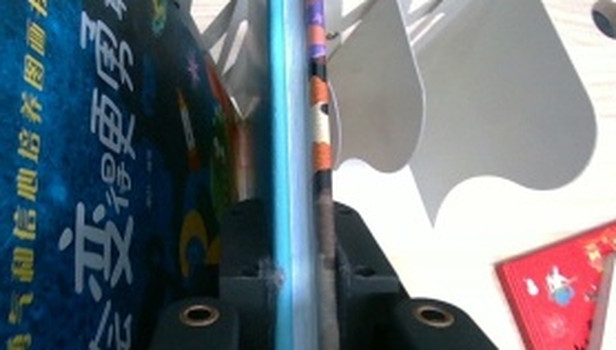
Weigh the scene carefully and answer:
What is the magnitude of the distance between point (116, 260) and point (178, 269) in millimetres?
50

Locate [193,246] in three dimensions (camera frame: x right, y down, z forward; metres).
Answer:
(-0.052, 0.033, 0.213)

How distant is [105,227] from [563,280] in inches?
16.80

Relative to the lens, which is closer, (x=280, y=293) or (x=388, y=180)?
(x=280, y=293)

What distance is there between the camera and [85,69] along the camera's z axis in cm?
14.2

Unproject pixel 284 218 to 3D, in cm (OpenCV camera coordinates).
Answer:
(-0.4, 0.7, 8.0)

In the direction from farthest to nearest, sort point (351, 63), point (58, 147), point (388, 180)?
point (388, 180) → point (351, 63) → point (58, 147)

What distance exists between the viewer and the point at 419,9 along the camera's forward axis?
1.097 ft

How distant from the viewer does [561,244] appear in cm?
46.0

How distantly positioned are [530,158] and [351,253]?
0.273 meters

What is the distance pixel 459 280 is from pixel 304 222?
37.7 centimetres

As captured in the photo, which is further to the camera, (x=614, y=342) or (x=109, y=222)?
(x=614, y=342)

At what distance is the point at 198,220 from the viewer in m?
0.224

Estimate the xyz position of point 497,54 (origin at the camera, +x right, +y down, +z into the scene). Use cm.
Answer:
(11.7, -7.5, 32.7)

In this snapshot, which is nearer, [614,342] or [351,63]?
[351,63]

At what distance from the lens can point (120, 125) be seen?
0.160m

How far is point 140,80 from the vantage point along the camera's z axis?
0.181 m

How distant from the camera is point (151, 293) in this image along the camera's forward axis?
0.166m

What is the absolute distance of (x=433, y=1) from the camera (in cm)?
32.7

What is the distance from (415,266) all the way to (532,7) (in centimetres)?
21.1

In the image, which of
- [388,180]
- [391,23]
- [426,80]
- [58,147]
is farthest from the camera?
[388,180]

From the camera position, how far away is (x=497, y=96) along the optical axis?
0.336m
